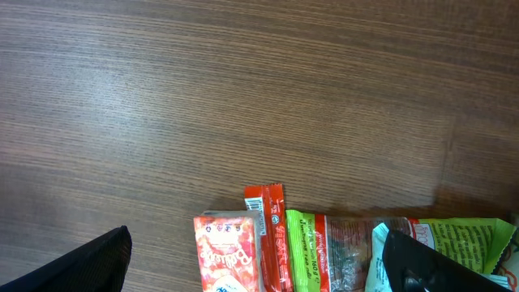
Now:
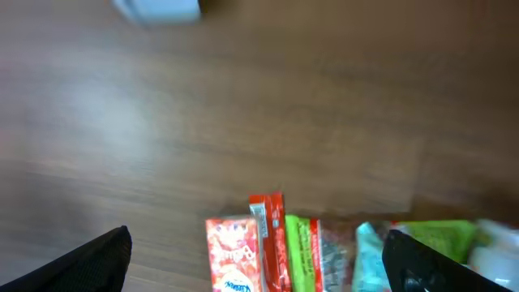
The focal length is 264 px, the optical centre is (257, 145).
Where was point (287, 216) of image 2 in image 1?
[288, 212]
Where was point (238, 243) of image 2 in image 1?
[232, 246]
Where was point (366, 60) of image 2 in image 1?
[386, 24]
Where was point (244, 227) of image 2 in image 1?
[238, 228]
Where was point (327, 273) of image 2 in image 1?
[335, 278]
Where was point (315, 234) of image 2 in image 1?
[322, 232]
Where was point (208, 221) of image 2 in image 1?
[196, 220]
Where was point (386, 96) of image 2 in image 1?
[409, 69]
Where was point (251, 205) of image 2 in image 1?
[247, 200]
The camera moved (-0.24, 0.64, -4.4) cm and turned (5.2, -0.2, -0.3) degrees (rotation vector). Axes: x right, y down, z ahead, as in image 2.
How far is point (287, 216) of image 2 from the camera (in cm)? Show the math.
Match in image 1: (288, 212)
Lens distortion: small
Corrected for the turn = (288, 212) rotated by (-5.2, 0.2, 0.3) degrees = (289, 238)
Disparity in y = 238 - 216 = 22 px
Pixels from centre = 238 - 145 = 93 px
Depth = (focal length × move down - pixels from centre × move ahead) / disparity = (264 × 0.64 - 93 × (-4.4)) / 22 = (168.96 - (-409.2)) / 22 = 578.16 / 22 = 26.3 cm
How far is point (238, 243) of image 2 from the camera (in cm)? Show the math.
Match in image 1: (232, 246)
Lens distortion: small
Corrected for the turn = (232, 246) rotated by (-5.2, 0.2, 0.3) degrees = (231, 274)
Disparity in y = 274 - 243 = 31 px
Pixels from centre = 274 - 145 = 129 px
Depth = (focal length × move down - pixels from centre × move ahead) / disparity = (264 × 0.64 - 129 × (-4.4)) / 31 = (168.96 - (-567.6)) / 31 = 736.56 / 31 = 23.8 cm
